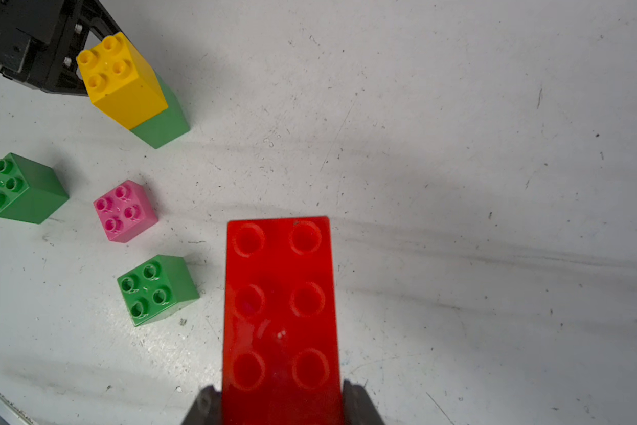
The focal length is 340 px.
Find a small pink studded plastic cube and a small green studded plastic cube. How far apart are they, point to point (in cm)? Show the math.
Small pink studded plastic cube: at (127, 214), depth ~ 24.4 cm
Small green studded plastic cube: at (157, 286), depth ~ 21.5 cm
Offset across the image ~ 5.3 cm
Depth offset = 24.4 - 21.5 = 2.9 cm
Distance = sqrt(offset across the image**2 + depth offset**2) = sqrt(5.3**2 + 2.9**2) = 6.0 cm
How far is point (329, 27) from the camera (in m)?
0.27
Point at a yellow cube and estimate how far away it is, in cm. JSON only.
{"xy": [116, 71], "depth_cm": 20.3}
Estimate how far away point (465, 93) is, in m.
0.25
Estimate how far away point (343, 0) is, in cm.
27.4
